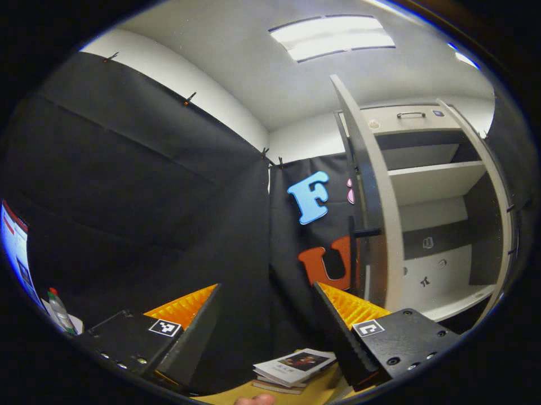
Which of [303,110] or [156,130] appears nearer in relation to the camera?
[156,130]

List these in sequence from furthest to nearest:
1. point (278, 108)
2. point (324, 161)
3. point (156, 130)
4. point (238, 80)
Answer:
1. point (278, 108)
2. point (238, 80)
3. point (324, 161)
4. point (156, 130)

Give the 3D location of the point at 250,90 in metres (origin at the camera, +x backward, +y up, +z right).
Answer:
(-1.443, 1.245, -0.193)

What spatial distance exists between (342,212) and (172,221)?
30.61 inches

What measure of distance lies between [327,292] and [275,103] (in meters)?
1.95

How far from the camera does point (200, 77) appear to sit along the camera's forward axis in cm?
112.2

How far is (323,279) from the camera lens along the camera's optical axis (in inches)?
31.15

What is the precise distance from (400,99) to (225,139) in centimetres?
185.5

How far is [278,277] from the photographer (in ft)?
2.88

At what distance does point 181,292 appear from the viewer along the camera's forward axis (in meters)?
0.49

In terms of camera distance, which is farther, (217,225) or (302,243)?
(302,243)

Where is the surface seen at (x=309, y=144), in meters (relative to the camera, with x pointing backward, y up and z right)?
(-1.634, 0.634, 0.379)

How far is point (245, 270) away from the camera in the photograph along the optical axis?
760mm

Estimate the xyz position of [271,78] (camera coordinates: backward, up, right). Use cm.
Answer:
(-129.4, 130.5, 1.1)

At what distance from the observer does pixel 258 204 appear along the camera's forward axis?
3.184ft

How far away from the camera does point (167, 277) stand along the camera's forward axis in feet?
1.54

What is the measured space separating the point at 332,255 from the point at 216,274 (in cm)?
55.2

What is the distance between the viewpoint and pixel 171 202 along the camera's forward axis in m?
0.55

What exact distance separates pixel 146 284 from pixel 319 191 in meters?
0.94

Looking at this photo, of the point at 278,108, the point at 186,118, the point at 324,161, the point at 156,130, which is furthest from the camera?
the point at 278,108

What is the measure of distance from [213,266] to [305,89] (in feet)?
5.93

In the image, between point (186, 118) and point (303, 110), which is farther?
point (303, 110)

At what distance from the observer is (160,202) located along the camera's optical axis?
51.3 cm
